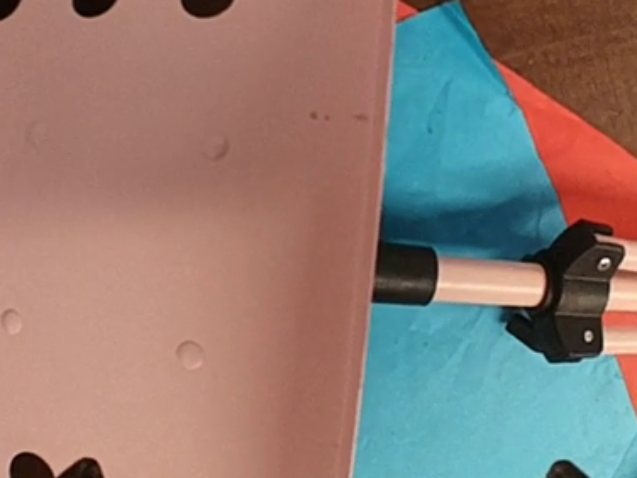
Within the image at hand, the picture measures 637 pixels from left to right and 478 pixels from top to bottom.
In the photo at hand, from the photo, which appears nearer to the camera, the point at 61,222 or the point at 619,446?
the point at 61,222

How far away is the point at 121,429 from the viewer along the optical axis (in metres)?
0.166

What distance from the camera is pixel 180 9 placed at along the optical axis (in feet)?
0.581

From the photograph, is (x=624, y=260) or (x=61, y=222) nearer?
(x=61, y=222)

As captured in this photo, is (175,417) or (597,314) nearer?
(175,417)

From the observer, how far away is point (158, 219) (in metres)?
0.171

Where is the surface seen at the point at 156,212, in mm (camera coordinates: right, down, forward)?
(-50, -8, 171)

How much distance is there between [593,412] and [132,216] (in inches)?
10.31

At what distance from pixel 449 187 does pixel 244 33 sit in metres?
0.128

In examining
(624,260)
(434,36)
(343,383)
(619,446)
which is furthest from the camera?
(619,446)

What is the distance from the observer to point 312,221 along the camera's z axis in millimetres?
167

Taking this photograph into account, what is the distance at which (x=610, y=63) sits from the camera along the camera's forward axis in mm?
270

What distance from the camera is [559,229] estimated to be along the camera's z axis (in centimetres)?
27.1

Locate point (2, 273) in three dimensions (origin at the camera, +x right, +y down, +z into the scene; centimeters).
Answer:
(-10.7, 1.3, 17.4)

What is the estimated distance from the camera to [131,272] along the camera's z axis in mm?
170

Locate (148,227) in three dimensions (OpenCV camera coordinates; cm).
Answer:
(-5.3, -0.3, 17.1)

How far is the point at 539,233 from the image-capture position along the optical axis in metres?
0.270

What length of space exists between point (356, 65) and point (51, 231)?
0.112m

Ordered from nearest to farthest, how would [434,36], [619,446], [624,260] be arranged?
[624,260], [434,36], [619,446]

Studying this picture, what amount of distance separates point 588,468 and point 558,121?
0.644 feet

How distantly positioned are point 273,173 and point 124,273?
0.184ft

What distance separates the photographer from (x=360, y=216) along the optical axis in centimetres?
16.6

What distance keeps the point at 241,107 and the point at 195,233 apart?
4.1cm
